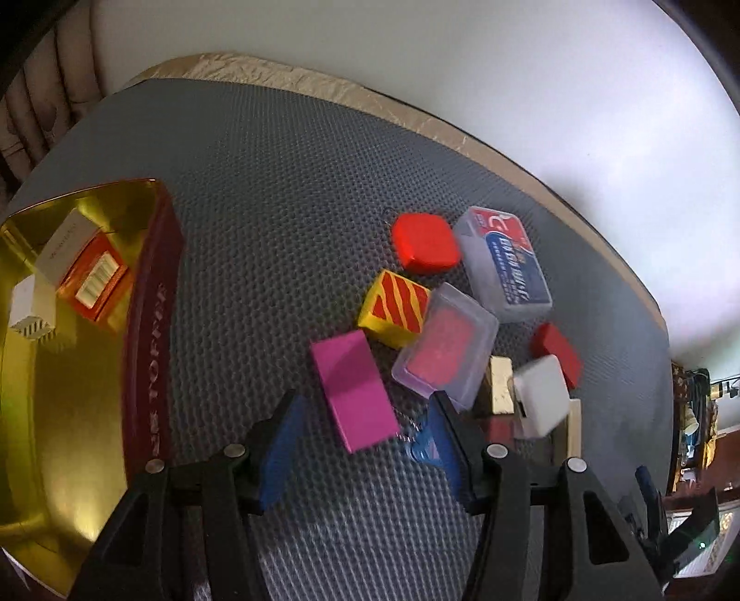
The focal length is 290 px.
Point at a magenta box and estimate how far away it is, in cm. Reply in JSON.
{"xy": [355, 393], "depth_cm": 14.7}
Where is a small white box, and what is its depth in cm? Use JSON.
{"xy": [540, 389], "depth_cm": 16.7}
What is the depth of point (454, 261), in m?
0.193
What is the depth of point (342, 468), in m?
0.145
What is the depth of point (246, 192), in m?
0.184
